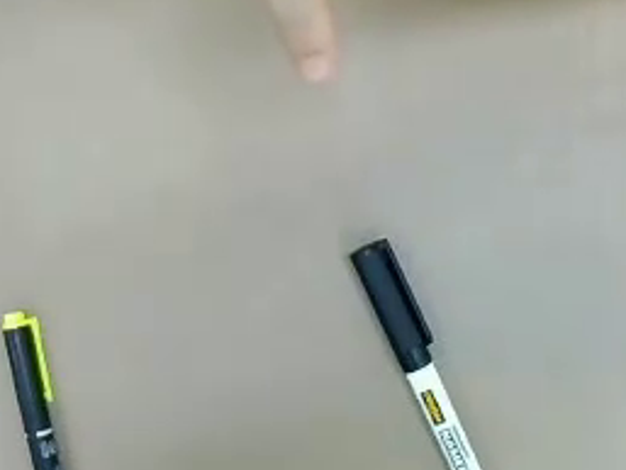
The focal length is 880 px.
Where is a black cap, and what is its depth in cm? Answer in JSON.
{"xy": [378, 266], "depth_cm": 32.8}
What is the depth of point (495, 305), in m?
0.342
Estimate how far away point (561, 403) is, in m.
0.348
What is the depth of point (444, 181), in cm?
33.5
